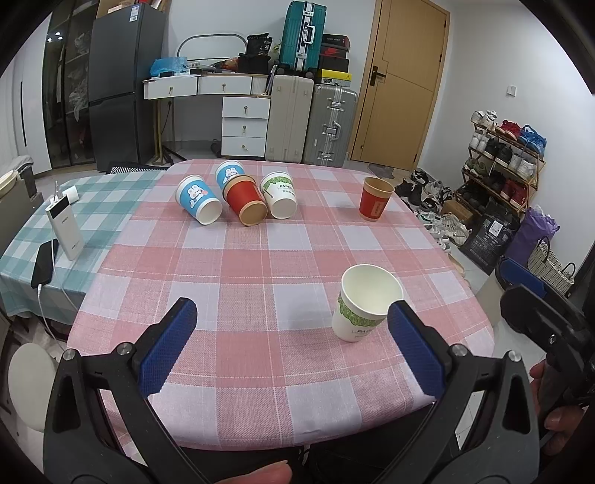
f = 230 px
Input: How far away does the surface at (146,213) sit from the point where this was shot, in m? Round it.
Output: 0.4m
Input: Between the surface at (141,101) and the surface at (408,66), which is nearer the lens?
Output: the surface at (141,101)
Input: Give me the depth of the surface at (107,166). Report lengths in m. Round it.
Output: 1.5m
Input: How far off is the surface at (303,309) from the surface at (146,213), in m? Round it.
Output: 0.4m
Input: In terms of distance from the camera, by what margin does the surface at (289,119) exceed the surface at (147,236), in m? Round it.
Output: 1.2m
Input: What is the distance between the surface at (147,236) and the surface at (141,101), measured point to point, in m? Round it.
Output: 1.7m
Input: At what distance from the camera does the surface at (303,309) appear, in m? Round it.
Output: 0.3m
